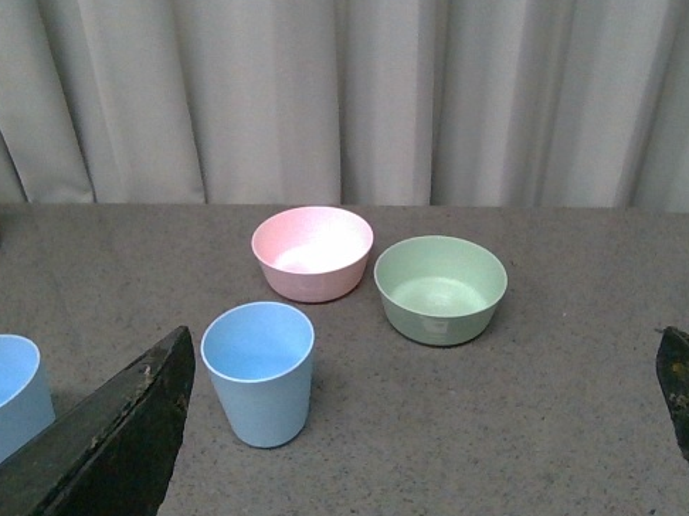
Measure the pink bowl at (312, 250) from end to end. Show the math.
Physical span ≈ 11.2 cm
Edges: (258, 259), (368, 248)
Span in the image = √((368 − 258)² + (259 − 248)²) = 111 px
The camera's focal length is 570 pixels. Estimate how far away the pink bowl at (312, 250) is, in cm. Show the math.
Depth = focal length × physical span / span in the image = 570 × 11.2 / 111 = 57.5 cm
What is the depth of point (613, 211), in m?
0.708
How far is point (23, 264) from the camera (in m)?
0.604
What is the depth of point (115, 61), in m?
0.602
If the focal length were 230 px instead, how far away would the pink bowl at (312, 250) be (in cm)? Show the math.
Depth = focal length × physical span / span in the image = 230 × 11.2 / 111 = 23.2 cm
